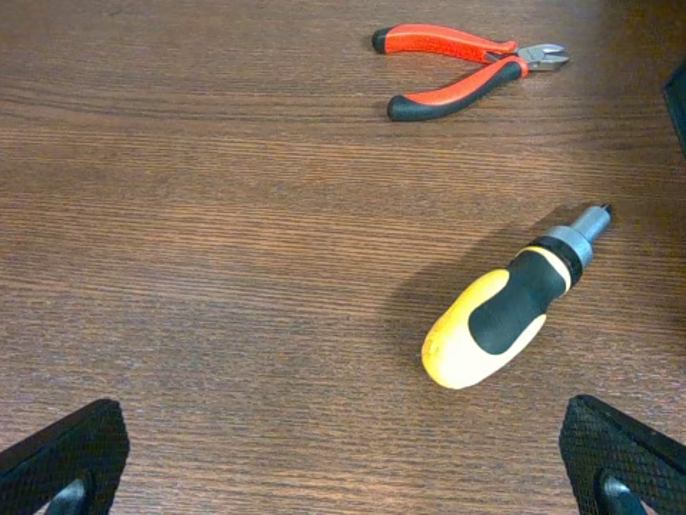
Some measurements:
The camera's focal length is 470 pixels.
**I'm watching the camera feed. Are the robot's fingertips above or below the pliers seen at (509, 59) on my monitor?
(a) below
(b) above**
(a) below

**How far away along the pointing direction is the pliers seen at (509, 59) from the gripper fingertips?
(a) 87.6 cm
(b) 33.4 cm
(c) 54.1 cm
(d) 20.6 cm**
(d) 20.6 cm

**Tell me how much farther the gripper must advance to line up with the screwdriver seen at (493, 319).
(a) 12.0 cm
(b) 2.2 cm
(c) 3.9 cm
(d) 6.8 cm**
(d) 6.8 cm

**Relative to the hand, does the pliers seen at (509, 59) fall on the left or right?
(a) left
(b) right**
(b) right

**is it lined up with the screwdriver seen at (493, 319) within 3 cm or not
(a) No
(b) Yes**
(a) No

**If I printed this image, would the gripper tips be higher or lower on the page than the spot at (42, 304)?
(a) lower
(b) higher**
(a) lower

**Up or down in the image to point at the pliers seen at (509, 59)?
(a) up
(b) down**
(a) up

